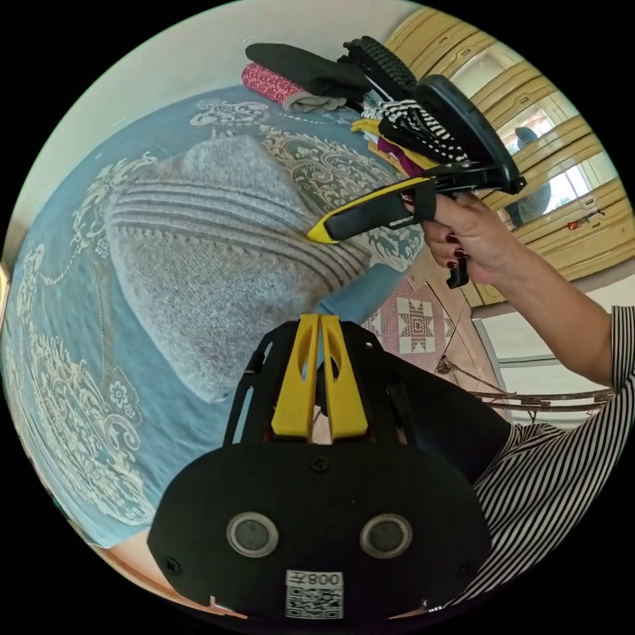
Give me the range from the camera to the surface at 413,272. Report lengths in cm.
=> approximately 121.7 cm
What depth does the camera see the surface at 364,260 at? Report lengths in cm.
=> approximately 30.9 cm
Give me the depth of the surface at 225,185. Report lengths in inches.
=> approximately 7.5 in
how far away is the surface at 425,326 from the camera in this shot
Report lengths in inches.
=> approximately 47.8 in
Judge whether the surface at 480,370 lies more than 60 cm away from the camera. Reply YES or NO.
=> YES
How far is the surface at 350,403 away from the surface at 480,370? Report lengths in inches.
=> approximately 87.2 in
